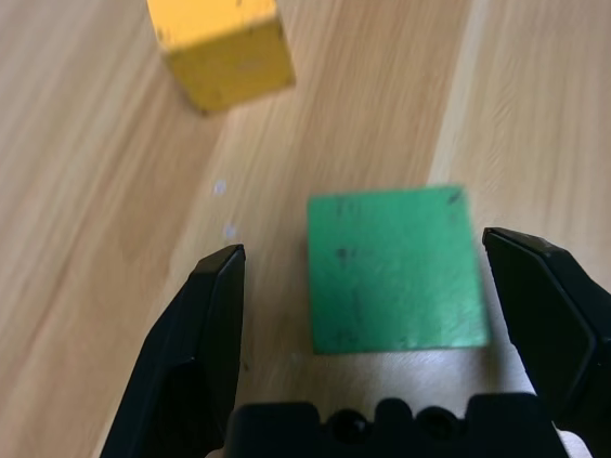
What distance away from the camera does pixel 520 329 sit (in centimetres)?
10.2

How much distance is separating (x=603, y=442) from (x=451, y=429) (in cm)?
4.2

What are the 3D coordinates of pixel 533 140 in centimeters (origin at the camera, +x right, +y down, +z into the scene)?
(8.2, -3.2, 15.3)

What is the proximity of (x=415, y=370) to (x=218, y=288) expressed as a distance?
0.245 feet

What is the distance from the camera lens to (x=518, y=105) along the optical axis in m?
0.158

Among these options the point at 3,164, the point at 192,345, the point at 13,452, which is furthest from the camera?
the point at 3,164

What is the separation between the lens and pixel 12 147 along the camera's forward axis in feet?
0.594

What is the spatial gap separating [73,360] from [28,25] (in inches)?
6.07

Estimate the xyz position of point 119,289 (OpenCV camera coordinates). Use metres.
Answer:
(-0.068, 0.022, 0.157)

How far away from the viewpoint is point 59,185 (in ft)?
0.567

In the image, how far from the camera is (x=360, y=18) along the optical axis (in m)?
0.179

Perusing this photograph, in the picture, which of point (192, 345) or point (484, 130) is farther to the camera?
point (484, 130)

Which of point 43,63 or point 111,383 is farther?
point 43,63

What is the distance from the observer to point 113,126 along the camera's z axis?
0.178 m

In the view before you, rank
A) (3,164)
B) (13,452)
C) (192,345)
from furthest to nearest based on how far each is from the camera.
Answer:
(3,164), (13,452), (192,345)

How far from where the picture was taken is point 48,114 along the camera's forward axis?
0.184 metres

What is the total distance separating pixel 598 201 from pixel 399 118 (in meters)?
0.074

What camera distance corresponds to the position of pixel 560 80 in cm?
15.9

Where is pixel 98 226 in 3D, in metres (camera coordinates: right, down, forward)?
(-0.080, -0.001, 0.165)

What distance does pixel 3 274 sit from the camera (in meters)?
0.164

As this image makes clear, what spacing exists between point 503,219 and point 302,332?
0.079 metres

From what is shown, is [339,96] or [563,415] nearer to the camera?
[563,415]

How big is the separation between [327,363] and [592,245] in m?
0.095
